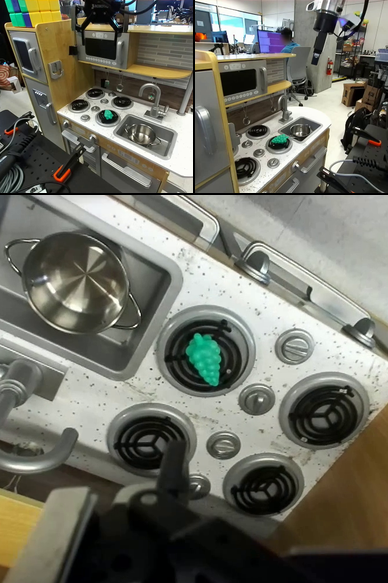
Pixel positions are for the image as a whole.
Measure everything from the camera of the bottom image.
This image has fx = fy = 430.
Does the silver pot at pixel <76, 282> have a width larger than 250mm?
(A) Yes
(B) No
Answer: B
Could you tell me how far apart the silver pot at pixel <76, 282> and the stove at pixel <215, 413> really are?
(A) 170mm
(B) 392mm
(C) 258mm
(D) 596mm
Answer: C
